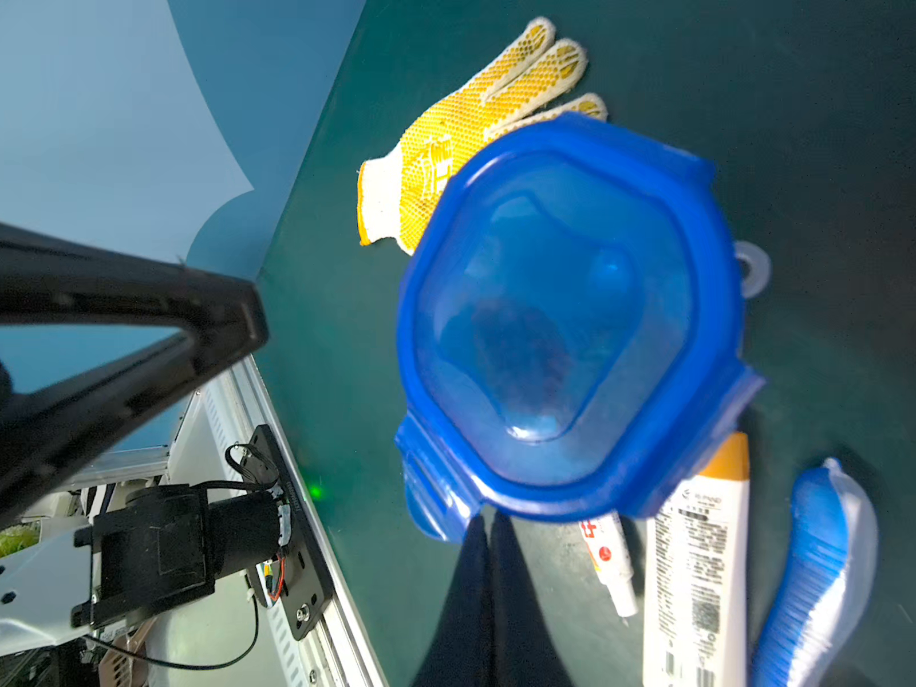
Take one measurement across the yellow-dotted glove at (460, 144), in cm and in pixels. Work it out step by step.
True span: about 23.2 cm
Endpoints: (358, 216), (586, 58)
Span in pixels = sqrt((586 - 358)^2 + (216 - 58)^2) = 277 px
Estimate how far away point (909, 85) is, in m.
0.16
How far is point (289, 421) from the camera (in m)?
0.42
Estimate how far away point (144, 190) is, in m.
0.42
